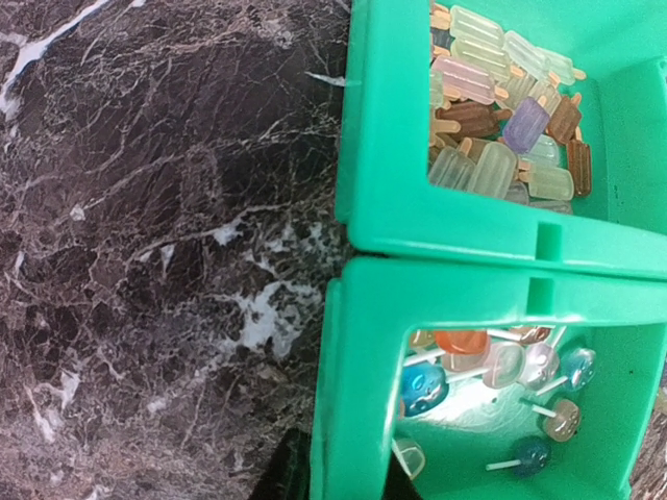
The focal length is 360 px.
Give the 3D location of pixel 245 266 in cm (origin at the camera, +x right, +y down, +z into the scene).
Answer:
(-2.8, 0.5, 12.5)

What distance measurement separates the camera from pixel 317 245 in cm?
12.9

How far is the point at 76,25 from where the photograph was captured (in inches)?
4.32

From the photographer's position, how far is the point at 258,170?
125 mm

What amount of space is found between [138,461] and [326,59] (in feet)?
0.603

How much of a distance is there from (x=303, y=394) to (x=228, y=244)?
6.3 cm

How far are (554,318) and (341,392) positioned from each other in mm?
45

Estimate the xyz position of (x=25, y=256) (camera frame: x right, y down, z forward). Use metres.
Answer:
(-0.123, 0.002, 0.111)

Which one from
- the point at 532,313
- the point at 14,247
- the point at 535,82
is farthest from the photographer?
the point at 535,82

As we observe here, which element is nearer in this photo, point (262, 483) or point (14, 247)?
point (262, 483)

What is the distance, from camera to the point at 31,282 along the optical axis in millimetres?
112

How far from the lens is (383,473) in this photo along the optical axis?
0.205ft

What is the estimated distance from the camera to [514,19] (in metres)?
0.124

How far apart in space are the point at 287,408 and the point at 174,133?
112 mm

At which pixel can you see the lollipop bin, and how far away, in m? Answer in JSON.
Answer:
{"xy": [360, 344], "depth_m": 0.058}

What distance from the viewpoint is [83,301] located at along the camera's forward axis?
0.381ft

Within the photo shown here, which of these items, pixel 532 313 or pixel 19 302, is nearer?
pixel 532 313

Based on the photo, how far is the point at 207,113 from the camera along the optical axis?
0.397ft
